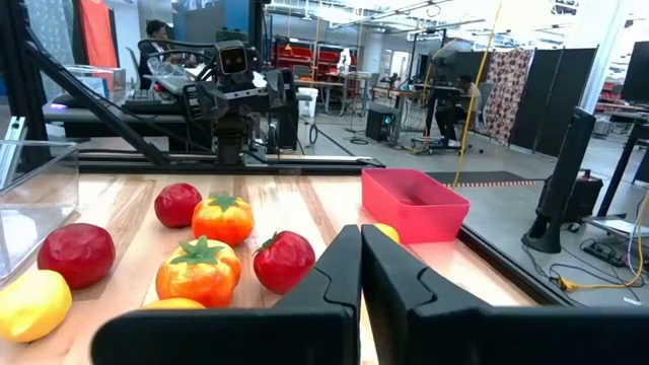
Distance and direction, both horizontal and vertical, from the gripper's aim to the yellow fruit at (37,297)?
left: 10.3 in / down: 5.1 in

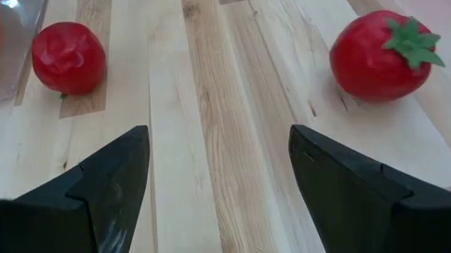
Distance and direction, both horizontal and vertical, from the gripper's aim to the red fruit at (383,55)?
right: 4.8 in / up: 0.2 in

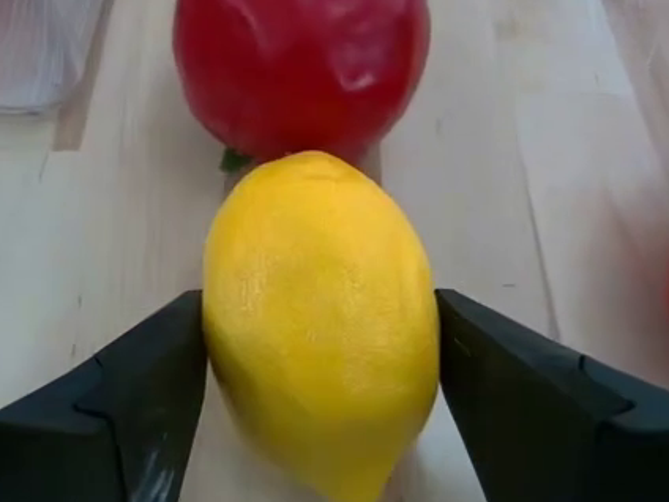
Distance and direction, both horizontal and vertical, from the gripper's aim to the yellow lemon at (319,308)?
left: 0.1 in / up: 0.5 in

